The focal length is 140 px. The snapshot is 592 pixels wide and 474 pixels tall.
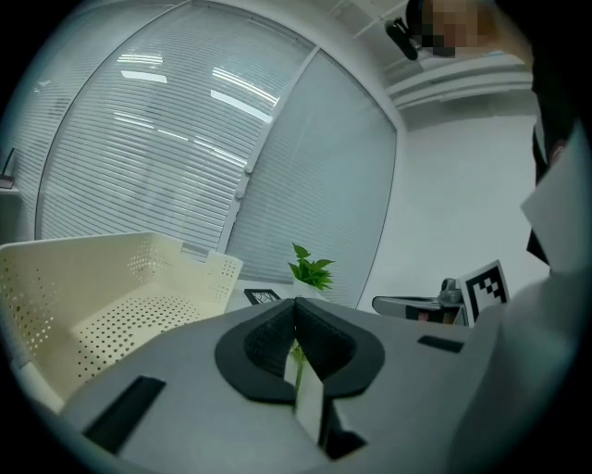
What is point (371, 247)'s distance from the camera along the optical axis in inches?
39.91

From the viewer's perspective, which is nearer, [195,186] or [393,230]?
[195,186]

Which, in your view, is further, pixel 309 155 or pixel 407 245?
pixel 407 245

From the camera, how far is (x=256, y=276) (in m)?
0.598

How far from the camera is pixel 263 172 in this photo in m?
0.547

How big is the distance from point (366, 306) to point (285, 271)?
32.45 inches

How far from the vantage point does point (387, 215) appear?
1.070 m

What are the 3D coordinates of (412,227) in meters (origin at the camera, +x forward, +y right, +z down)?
(0.903, 0.908, -0.057)

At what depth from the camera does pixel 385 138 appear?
97.6 cm

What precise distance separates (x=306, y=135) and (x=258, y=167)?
12.34 inches

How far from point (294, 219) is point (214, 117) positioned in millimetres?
565

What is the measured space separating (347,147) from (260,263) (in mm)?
836

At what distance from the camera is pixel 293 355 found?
23.8 centimetres

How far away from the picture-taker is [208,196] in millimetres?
461

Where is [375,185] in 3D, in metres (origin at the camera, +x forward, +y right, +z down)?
(0.943, 0.602, -0.371)

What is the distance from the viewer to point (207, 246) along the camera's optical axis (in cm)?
48.2

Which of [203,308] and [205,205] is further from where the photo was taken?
[205,205]

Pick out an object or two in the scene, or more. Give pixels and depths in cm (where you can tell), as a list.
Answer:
- basket (55, 269)
- potted plant (310, 271): 49.9 cm
